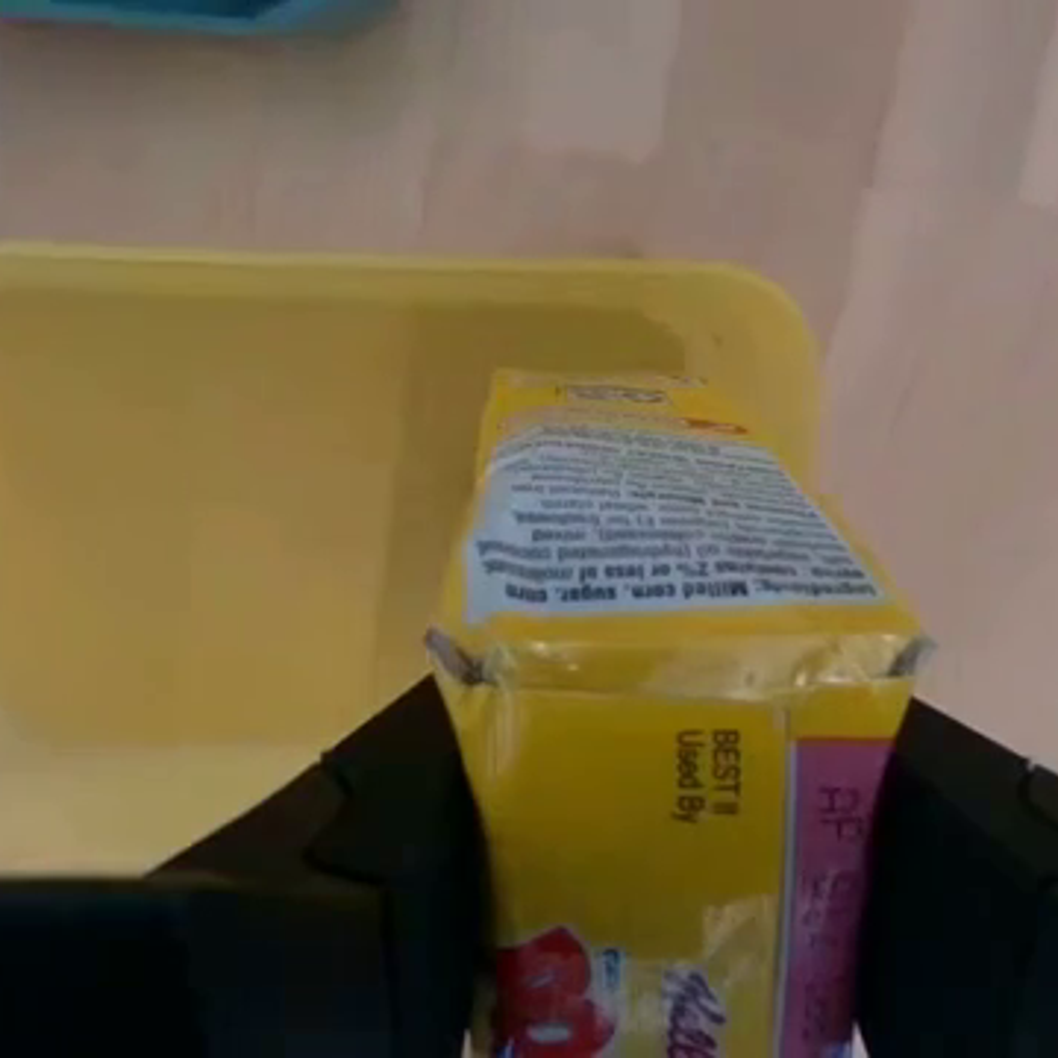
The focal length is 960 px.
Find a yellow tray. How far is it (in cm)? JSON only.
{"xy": [60, 480], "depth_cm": 22.0}
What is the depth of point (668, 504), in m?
0.096
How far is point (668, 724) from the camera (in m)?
0.073
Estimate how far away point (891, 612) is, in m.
0.076
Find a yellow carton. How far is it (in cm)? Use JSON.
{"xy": [674, 636], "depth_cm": 7.3}
